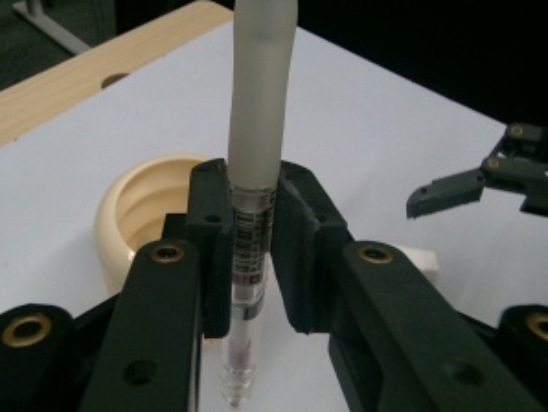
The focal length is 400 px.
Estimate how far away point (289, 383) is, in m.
0.262
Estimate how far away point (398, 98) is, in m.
0.469
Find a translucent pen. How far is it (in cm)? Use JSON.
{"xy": [254, 155], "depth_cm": 9.2}
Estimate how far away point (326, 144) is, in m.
0.410
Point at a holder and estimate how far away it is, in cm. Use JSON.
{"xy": [138, 210], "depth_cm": 26.3}
